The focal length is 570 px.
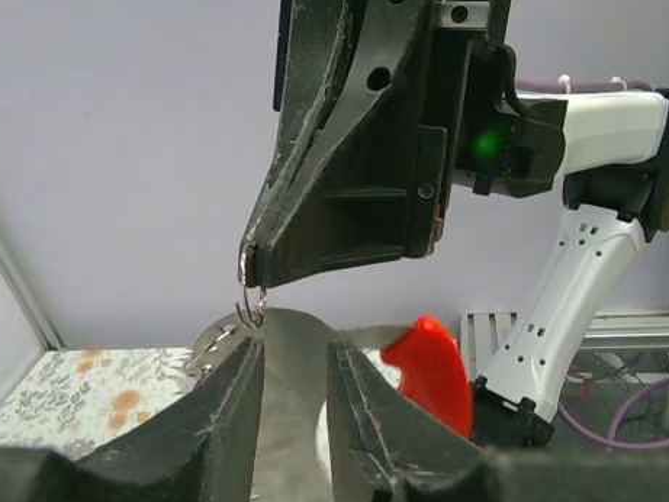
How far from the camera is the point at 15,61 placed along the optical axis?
75.1 cm

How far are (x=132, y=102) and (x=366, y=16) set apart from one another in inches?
25.42

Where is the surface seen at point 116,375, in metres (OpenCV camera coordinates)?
(-0.346, 0.197, 0.870)

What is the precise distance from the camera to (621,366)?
72.2cm

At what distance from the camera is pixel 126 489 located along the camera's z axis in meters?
0.040

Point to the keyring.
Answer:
(257,311)

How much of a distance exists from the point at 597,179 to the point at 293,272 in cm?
43.1

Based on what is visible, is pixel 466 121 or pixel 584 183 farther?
pixel 584 183

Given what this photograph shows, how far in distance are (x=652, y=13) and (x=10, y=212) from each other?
91.4 centimetres

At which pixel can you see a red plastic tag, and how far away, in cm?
[430, 375], 18.3 cm

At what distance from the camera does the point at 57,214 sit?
0.869m

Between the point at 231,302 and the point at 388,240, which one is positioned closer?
the point at 388,240

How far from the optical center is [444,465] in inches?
2.75

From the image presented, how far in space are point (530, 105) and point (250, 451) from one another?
280 millimetres

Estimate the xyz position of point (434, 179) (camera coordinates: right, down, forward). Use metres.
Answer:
(0.036, -0.026, 0.210)

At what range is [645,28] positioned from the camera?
2.086 ft

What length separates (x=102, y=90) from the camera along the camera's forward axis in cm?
75.7

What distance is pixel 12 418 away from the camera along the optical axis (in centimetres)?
81.8
